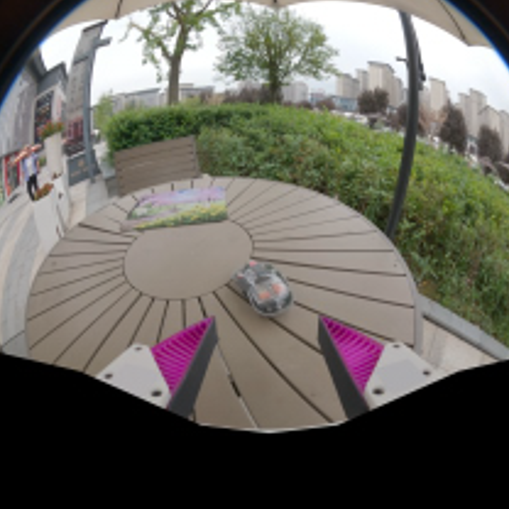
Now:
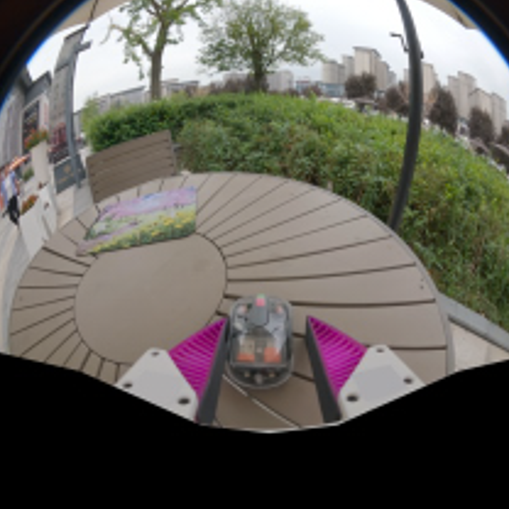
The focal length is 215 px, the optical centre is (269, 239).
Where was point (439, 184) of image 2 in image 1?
[439, 200]
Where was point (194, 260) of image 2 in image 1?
[228, 236]
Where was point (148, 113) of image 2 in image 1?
[166, 117]
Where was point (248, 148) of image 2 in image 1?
[262, 158]
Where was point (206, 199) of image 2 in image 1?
[234, 197]
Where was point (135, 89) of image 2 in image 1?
[150, 90]
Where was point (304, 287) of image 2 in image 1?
[308, 256]
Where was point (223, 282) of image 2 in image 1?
[251, 251]
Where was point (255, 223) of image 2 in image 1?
[273, 216]
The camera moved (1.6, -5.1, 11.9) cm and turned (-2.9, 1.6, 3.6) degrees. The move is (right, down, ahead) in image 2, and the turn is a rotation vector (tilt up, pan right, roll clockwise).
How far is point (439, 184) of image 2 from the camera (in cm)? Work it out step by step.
In image 1: (439, 200)
Lens distortion: too large to triangulate
Depth by eye: about 111.2 cm
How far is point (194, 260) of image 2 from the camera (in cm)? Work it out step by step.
In image 1: (228, 236)
Lens distortion: small
Without the rotation = (228, 236) rotated by (2.9, -1.6, -3.6) degrees = (221, 228)
Parallax in y = 228 - 260 = -32 px
Pixels from centre = 228 - 239 = -11 px
Depth = (focal length * move down - pixels from centre * move ahead) / parallax = (215 * (-5.1) - (-11) * 11.9) / (-32) = (-1096.5 - (-130.9)) / (-32) = -965.6 / (-32) = 30.2 cm
